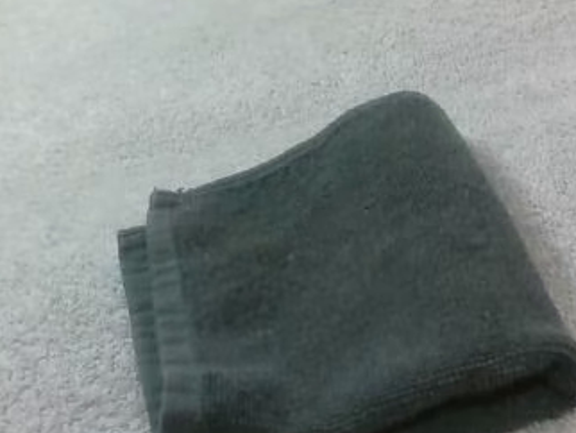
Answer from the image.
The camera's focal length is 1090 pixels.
> dist the folded towel at (x=342, y=297) to pixel (x=120, y=228)?
133 mm
> Which is farther away in this picture, the folded towel at (x=342, y=297) or pixel (x=120, y=228)?
Pixel (x=120, y=228)
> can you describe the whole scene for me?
a dark grey-green towel is folded up and lying on a pale, fuzzy surface. its bottom edge runs out of the frame, and nothing else is lying around it.
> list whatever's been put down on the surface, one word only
towel
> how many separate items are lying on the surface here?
just one
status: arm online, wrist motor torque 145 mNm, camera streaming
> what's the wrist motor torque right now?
145 mNm
